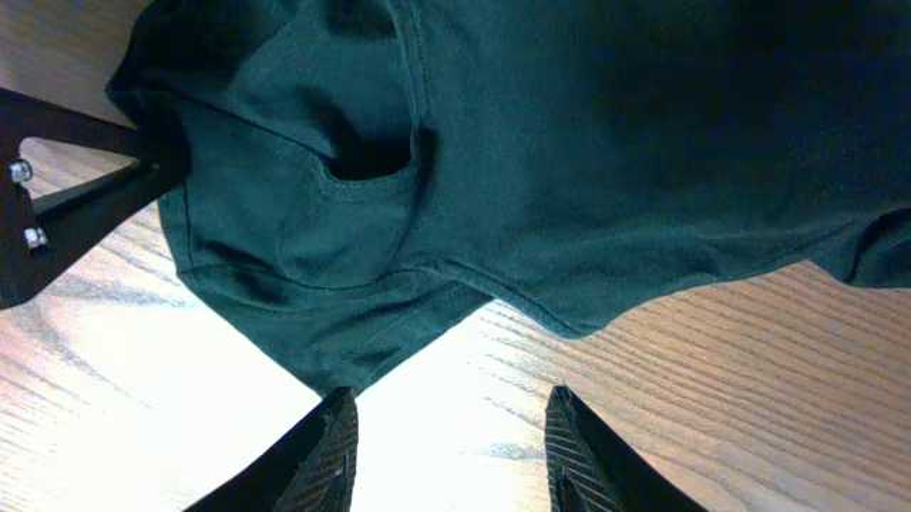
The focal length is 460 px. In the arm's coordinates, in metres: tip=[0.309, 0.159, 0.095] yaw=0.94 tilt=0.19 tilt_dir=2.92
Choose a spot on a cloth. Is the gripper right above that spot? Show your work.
Cloth: at (571, 157)
Spot straight below the gripper: (470, 281)
Error right in the picture ≈ 0.037 m
Error up in the picture ≈ 0.049 m
Picture right, in the arm's axes = (cos(yaw), sin(yaw)) = (cos(0.94), sin(0.94)) = (0.590, 0.808)
Picture up, in the arm's axes = (-sin(yaw), cos(yaw)) = (-0.808, 0.590)
Move = error right * picture right + error up * picture up = 0.037 * (0.590, 0.808) + 0.049 * (-0.808, 0.590) = (-0.018, 0.059) m
New position = tip + move = (0.309, 0.159) + (-0.018, 0.059) = (0.291, 0.218) m
Length of the move = sqrt((-0.018)^2 + 0.059^2) = 0.062 m
Lined up (within 0.02 m)? 0.062 >= 0.02, so no
